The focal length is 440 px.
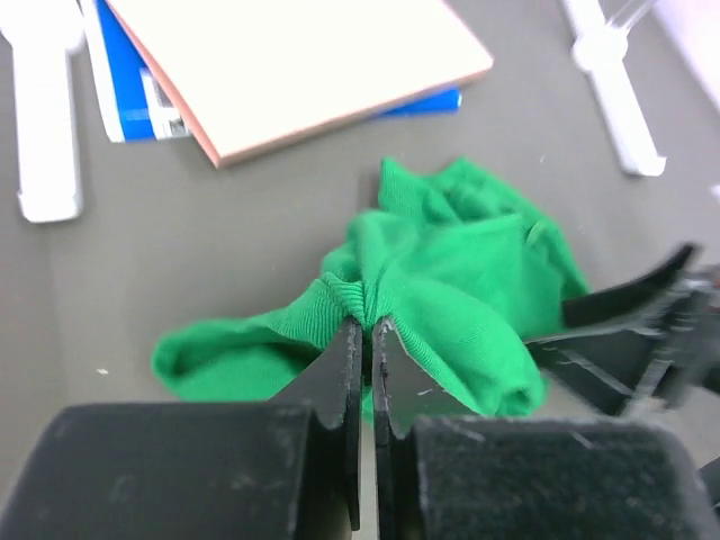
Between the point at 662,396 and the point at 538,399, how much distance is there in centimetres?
7.2

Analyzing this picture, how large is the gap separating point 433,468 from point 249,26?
429mm

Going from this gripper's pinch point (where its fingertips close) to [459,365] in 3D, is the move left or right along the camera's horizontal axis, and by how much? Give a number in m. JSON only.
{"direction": "right", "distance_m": 0.047}

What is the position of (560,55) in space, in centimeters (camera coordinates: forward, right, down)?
(54.6, 24.5, -27.0)

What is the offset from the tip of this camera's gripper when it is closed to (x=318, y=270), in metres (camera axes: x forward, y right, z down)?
(0.199, -0.038, -0.019)

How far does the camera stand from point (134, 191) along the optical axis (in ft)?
1.078

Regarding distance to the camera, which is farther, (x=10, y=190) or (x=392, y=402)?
(x=10, y=190)

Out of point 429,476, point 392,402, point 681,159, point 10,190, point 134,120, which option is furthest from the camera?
point 681,159

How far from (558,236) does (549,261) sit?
0.024 meters

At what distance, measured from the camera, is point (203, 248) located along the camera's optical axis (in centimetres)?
32.8

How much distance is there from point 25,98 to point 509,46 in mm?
488

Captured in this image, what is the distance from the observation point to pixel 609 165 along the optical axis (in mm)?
496

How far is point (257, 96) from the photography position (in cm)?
34.3

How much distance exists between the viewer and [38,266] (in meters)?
0.291

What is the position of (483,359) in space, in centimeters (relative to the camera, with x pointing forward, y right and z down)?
(22.6, 6.0, 4.6)

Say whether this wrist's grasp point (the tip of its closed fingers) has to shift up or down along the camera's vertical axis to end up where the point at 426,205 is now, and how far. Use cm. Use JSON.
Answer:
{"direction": "up", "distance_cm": 7.3}

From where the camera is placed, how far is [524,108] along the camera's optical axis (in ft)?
1.607

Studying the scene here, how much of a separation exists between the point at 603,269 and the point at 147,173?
424 mm

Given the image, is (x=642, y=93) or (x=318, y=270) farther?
(x=642, y=93)

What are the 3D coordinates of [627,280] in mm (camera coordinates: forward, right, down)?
(440, 264, 10)

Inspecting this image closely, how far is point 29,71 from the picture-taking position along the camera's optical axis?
0.317 meters

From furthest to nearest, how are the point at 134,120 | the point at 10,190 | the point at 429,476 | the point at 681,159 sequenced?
the point at 681,159 → the point at 134,120 → the point at 10,190 → the point at 429,476

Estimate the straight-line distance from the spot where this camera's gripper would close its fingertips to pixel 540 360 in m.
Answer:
0.195

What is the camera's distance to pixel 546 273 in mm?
363

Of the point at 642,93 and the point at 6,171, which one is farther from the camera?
the point at 642,93

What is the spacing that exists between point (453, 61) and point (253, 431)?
47.0 cm

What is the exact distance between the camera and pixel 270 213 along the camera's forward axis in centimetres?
35.4
